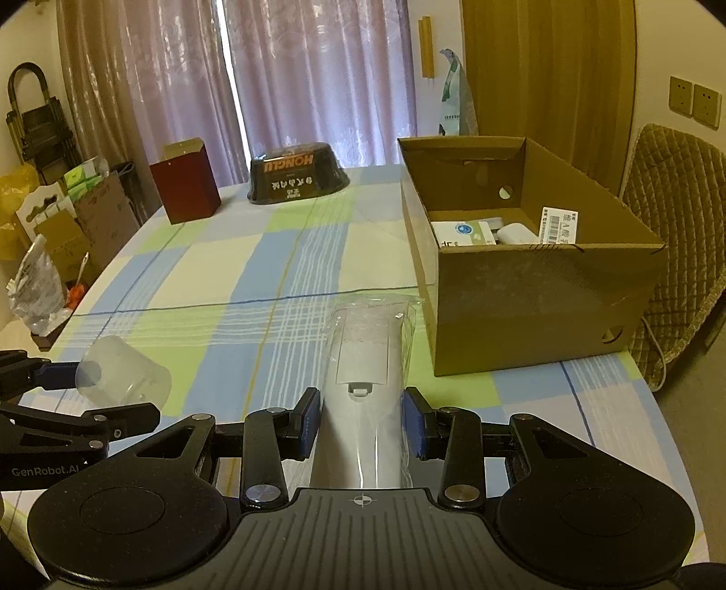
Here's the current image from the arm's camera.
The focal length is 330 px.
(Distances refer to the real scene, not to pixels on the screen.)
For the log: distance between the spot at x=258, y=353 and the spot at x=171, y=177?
18 in
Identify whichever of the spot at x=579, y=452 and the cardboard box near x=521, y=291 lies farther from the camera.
the cardboard box near x=521, y=291
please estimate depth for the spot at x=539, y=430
3 in
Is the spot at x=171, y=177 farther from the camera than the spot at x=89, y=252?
no
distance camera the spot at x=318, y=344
14 in
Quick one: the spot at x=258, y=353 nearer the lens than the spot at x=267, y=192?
yes
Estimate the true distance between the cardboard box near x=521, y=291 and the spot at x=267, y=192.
21 in
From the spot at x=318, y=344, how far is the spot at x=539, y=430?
11 in
